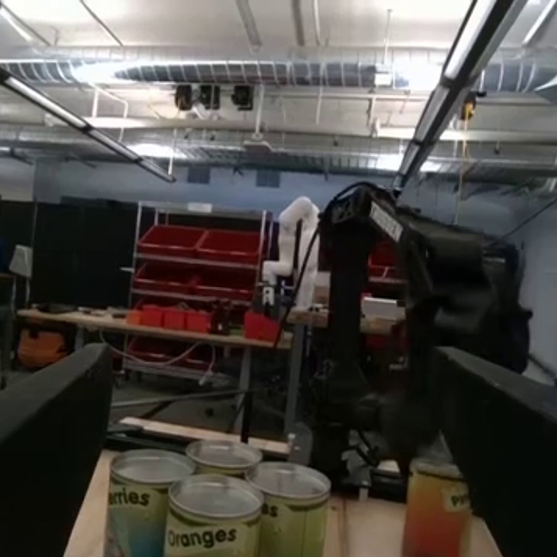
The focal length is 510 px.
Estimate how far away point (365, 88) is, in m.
3.697
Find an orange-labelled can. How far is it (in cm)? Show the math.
Location: (437, 521)
Edges: (408, 509), (470, 515)
Apparent span = sqrt((470 - 408)**2 + (515 - 509)**2) = 62 px
True span ~ 6.4 cm
Depth = focal length * true span / apparent span = 510 * 6.4 / 62 = 52.6 cm
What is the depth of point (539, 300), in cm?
488.5
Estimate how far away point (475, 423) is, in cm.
9.3
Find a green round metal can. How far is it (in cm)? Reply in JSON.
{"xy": [294, 486], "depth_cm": 38.4}
